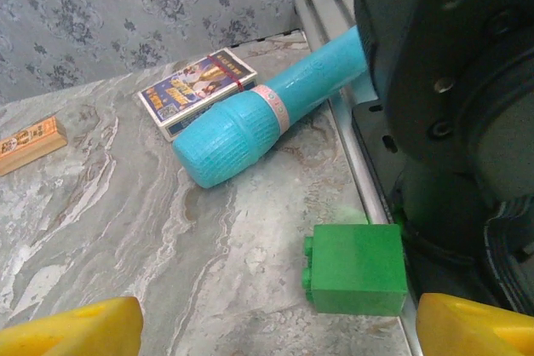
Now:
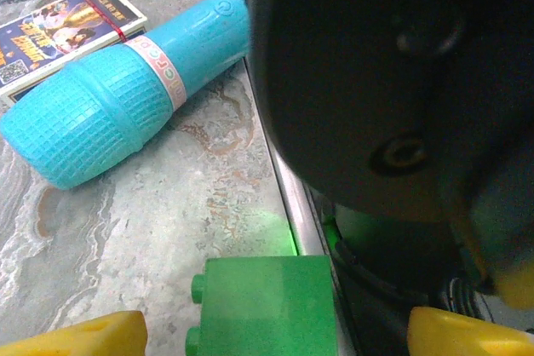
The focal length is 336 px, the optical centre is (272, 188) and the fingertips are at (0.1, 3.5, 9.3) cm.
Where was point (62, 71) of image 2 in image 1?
[214, 108]
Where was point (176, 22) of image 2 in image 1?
[285, 75]
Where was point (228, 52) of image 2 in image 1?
[319, 94]
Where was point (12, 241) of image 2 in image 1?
[169, 222]
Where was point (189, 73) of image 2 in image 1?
[292, 109]
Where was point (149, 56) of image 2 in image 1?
[268, 98]
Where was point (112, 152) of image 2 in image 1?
[241, 162]
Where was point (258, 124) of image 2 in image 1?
[340, 146]
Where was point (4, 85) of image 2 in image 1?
[163, 120]
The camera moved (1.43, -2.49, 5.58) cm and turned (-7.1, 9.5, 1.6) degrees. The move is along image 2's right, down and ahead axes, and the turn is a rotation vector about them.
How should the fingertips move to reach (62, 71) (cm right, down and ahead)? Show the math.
Same point in image 1: (214, 108)
Lens distortion: small
Corrected for the turn = (214, 108) rotated by (7.1, -9.5, -1.6) degrees = (148, 60)
Parallax in x = 148 - 62 = 86 px
Pixels from centre = 148 - 272 = -124 px
Depth = (focal length · move right - pixels from centre · move ahead) / parallax = (336 · 1.43 - (-124) · 5.58) / 86 = (480.48 - (-691.92)) / 86 = 1172.4 / 86 = 13.6 cm
Right of the camera = (x - centre x) · depth / focal length = (62 - 272) · 13.6 / 336 = -8.5 cm
Down from the camera = (y - centre y) · depth / focal length = (71 - 188) · 13.6 / 336 = -4.7 cm
Offset = (right, down, depth) - fingertips = (-8.5, -4.7, 13.6) - (0.1, 3.5, 9.3) = (-8.6, -8.2, 4.3) cm
Between the fingers? no
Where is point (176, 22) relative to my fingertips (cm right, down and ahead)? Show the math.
Same point in image 1: (285, 75)
Lens distortion: small
Corrected for the turn = (285, 75) rotated by (7.1, -9.5, -1.6) degrees = (224, 26)
Parallax in x = 224 - 176 = 48 px
Pixels from centre = 224 - 272 = -48 px
Depth = (focal length · move right - pixels from centre · move ahead) / parallax = (336 · 1.43 - (-48) · 5.58) / 48 = (480.48 - (-267.84)) / 48 = 748.32 / 48 = 15.6 cm
Right of the camera = (x - centre x) · depth / focal length = (176 - 272) · 15.6 / 336 = -4.5 cm
Down from the camera = (y - centre y) · depth / focal length = (22 - 188) · 15.6 / 336 = -7.7 cm
Offset = (right, down, depth) - fingertips = (-4.5, -7.7, 15.6) - (0.1, 3.5, 9.3) = (-4.6, -11.2, 6.3) cm
Between the fingers? no
